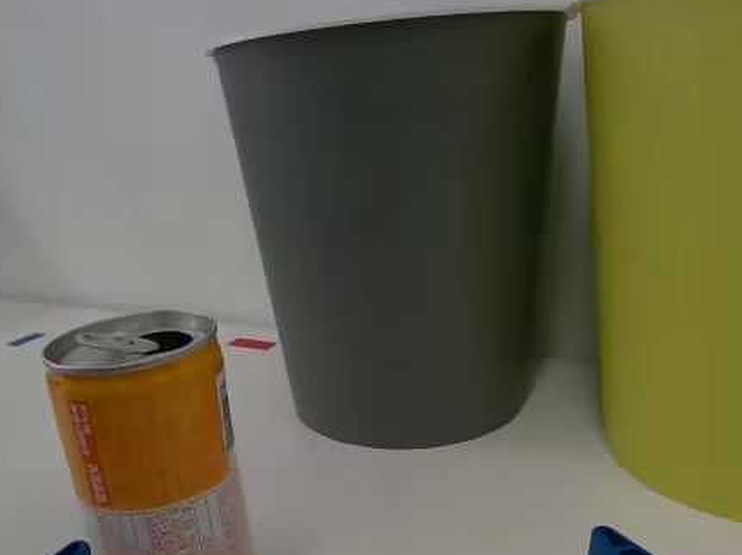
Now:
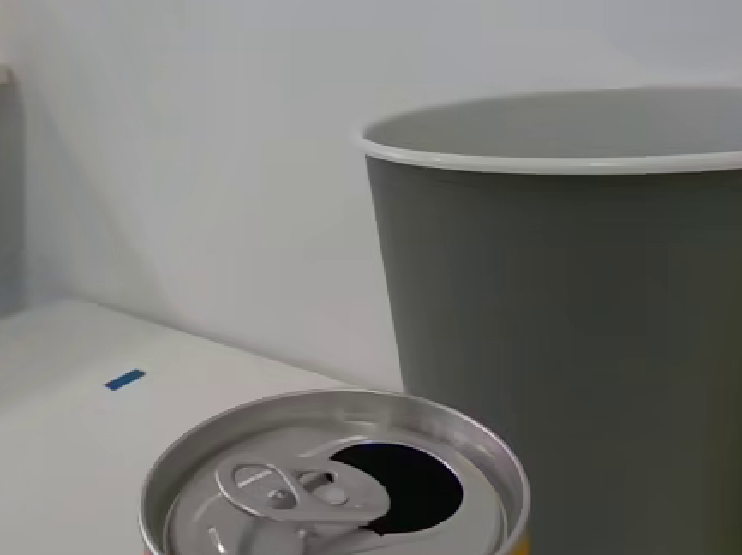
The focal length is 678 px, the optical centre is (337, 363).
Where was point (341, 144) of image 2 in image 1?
[210, 116]
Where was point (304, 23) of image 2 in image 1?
[174, 19]
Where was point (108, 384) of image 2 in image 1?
[10, 343]
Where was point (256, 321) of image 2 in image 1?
[145, 285]
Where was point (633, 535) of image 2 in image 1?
[422, 315]
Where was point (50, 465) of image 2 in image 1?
out of view
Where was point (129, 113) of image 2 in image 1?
[23, 110]
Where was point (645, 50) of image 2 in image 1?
hidden
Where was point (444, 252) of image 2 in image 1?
[269, 107]
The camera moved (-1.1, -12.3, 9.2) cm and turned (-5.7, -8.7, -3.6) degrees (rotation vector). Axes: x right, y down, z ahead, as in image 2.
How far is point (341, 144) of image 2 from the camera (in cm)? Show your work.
In image 1: (210, 116)
Lens distortion: small
With the camera's turn undone = (210, 116) rotated by (5.7, 8.7, 3.6) degrees = (330, 36)
Shift in y = 36 - 144 = -108 px
Pixels from centre = 36 - 363 = -327 px
Depth = (focal length × move down - pixels from centre × move ahead) / shift = (678 × (-12.3) - (-327) × 9.2) / (-108) = (-8339.4 - (-3008.4)) / (-108) = -5331 / (-108) = 49.4 cm
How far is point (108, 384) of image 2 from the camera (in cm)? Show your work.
In image 1: (10, 343)
Lens distortion: small
With the camera's turn undone = (10, 343) rotated by (5.7, 8.7, 3.6) degrees = (131, 262)
Shift in y = 262 - 384 = -122 px
Pixels from centre = 262 - 363 = -101 px
Depth = (focal length × move down - pixels from centre × move ahead) / shift = (678 × (-12.3) - (-101) × 9.2) / (-122) = (-8339.4 - (-929.2)) / (-122) = -7410.2 / (-122) = 60.7 cm
